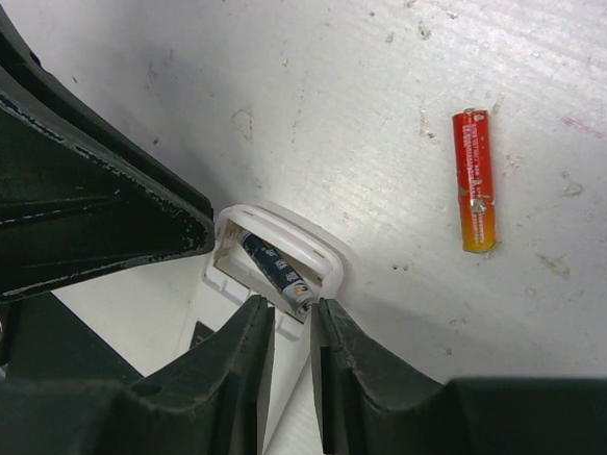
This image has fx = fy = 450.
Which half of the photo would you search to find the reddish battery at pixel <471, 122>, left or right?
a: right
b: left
a
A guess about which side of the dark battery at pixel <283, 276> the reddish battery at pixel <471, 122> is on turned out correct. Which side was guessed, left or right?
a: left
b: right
b
